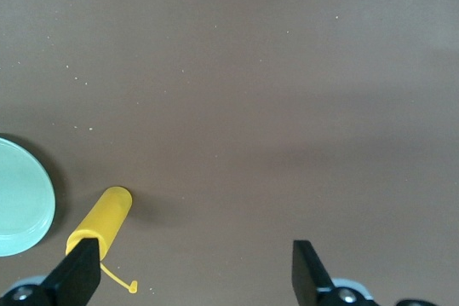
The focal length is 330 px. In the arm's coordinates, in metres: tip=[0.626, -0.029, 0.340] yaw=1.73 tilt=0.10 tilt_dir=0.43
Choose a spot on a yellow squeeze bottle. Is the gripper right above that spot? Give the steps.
Yellow squeeze bottle: at (102, 223)
Where the gripper would land: (205, 121)
Offset right in the picture ≈ -0.130 m
Offset up in the picture ≈ -0.110 m
Picture right, in the arm's axes = (cos(yaw), sin(yaw)) = (cos(1.73), sin(1.73)) = (-0.159, 0.987)
Picture up, in the arm's axes = (-sin(yaw), cos(yaw)) = (-0.987, -0.159)
Move = offset right * picture right + offset up * picture up = -0.130 * (-0.159, 0.987) + (-0.110) * (-0.987, -0.159) = (0.129, -0.111) m
Goal = tip + move = (0.626, -0.029) + (0.129, -0.111) = (0.755, -0.140) m
Length of the move = sqrt(0.129^2 + (-0.111)^2) = 0.170 m
Lined up (within 0.02 m)? 0.170 >= 0.02, so no
